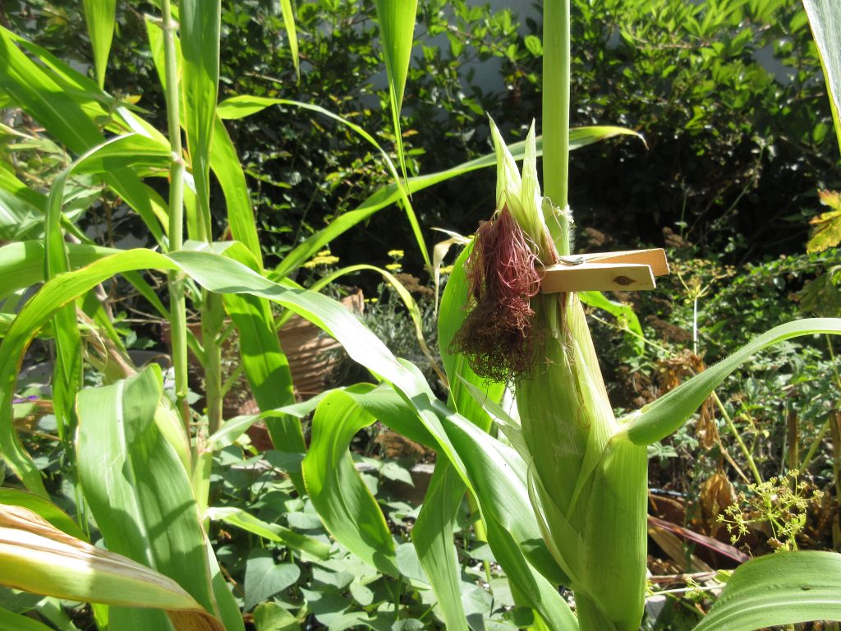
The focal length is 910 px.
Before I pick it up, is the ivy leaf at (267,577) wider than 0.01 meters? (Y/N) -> Y.
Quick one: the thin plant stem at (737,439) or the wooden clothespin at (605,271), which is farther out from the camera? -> The thin plant stem.
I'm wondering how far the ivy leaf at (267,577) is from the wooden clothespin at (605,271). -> Roughly 0.306 meters.
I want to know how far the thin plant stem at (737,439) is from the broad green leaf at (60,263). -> Roughly 0.480 meters.
